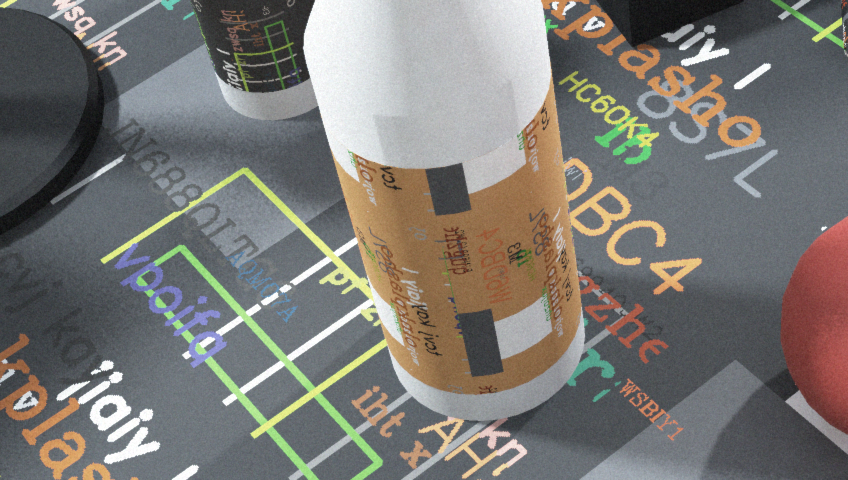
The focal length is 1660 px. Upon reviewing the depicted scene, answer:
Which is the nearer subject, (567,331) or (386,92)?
(386,92)

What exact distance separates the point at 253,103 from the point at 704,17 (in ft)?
0.567

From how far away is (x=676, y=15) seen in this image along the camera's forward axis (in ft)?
2.034

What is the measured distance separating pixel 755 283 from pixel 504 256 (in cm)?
11.6

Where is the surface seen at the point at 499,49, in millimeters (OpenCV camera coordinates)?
(19, -48, 421)

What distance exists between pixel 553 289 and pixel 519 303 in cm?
1.4

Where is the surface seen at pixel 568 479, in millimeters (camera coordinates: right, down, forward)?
(44, 74, 510)

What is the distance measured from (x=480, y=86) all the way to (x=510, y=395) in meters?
0.133

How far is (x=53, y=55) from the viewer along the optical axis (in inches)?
25.59

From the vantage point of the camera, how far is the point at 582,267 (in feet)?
1.843

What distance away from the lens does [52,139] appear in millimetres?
620

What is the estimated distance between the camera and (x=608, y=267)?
0.560 m

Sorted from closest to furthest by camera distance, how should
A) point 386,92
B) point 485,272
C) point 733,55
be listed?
point 386,92 < point 485,272 < point 733,55

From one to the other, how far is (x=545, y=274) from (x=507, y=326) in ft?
0.065

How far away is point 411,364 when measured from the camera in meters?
0.519

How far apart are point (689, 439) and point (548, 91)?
0.130 metres

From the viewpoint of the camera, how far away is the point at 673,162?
58.5 cm

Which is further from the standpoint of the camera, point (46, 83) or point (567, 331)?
point (46, 83)

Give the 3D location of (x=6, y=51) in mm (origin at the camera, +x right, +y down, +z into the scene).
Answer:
(-165, -74, 656)

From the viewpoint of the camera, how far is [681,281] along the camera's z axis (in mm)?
552

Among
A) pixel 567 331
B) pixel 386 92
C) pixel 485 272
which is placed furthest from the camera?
pixel 567 331

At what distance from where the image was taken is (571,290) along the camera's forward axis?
1.676 ft
